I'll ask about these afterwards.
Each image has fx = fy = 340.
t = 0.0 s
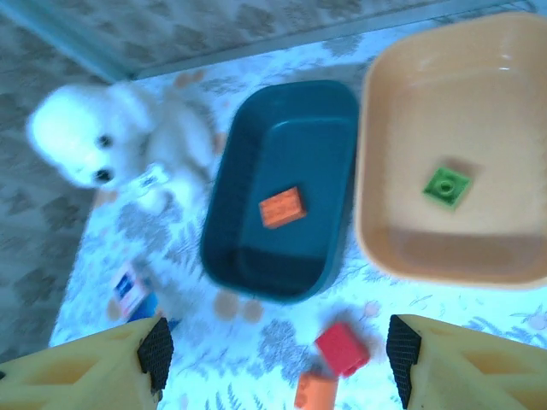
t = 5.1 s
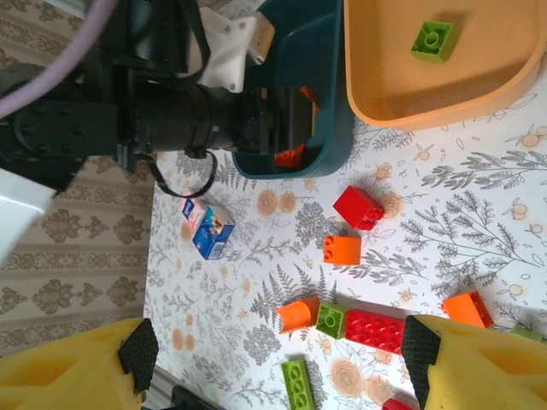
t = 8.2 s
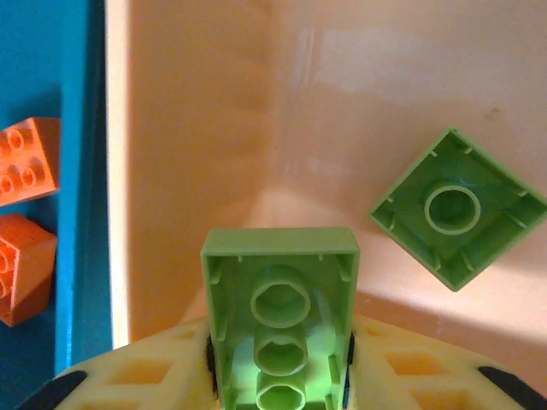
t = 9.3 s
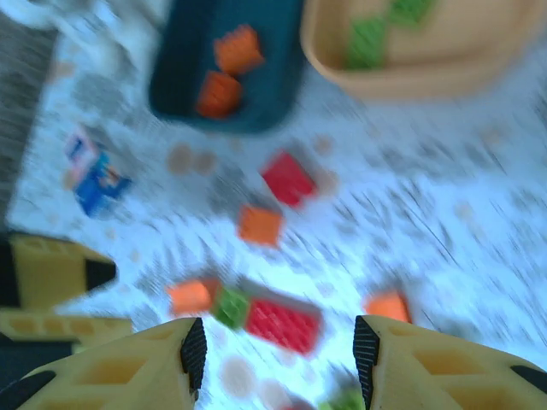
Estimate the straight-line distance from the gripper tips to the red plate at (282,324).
About 206 mm.
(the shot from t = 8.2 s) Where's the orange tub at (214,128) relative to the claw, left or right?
Left.
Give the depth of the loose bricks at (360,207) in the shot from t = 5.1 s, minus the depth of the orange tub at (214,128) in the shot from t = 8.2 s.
265 mm.
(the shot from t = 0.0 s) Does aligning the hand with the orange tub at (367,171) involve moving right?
Yes.
